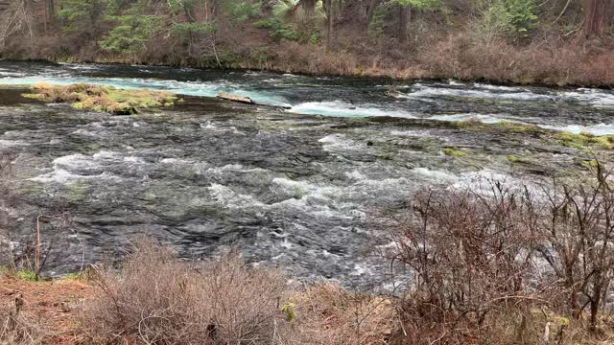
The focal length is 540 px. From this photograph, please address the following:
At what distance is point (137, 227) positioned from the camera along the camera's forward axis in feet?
27.0

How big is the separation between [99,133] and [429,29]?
25518 mm

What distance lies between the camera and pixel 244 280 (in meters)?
4.42

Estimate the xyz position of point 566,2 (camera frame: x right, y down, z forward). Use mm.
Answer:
(16928, -11108, 34969)

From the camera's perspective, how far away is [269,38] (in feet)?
119

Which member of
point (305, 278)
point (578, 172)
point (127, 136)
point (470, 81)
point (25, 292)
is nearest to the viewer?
point (25, 292)

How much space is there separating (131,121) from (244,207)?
8.49 metres

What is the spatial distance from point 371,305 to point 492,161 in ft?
26.9

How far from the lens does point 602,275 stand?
4.72 m

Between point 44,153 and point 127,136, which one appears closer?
point 44,153

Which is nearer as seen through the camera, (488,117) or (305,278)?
(305,278)

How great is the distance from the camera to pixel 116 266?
6.66m

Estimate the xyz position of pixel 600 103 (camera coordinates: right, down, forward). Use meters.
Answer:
(11.41, -2.71, 20.88)

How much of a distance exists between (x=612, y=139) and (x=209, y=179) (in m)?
11.2

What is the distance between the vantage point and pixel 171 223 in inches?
336

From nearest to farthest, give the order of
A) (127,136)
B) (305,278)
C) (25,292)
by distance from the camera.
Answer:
1. (25,292)
2. (305,278)
3. (127,136)

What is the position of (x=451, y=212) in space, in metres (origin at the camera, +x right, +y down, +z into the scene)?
(1.37, 0.38, 5.07)

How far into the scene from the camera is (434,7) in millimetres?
36062

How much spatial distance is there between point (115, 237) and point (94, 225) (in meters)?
0.60

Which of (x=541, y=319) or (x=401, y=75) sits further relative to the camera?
(x=401, y=75)

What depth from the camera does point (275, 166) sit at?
11789mm

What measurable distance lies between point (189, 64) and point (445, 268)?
3272 cm

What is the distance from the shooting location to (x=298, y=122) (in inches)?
667
